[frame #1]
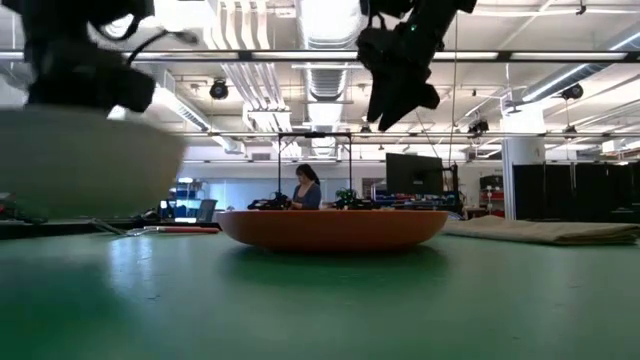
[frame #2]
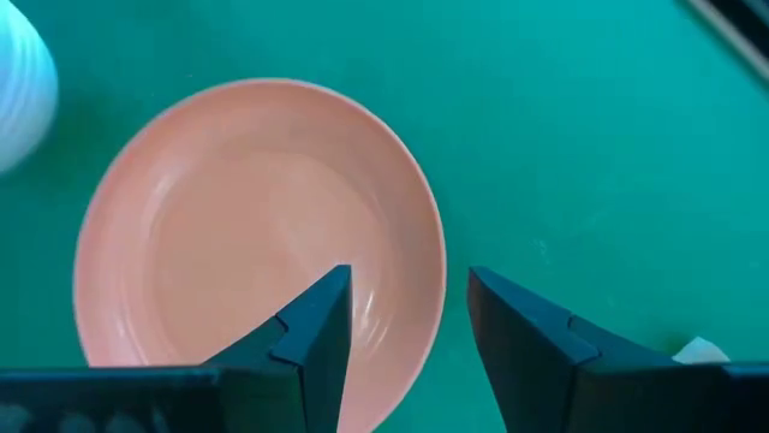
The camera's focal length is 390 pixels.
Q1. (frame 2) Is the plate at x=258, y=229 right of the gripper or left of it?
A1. left

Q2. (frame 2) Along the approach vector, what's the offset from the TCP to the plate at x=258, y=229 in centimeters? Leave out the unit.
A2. 15.5

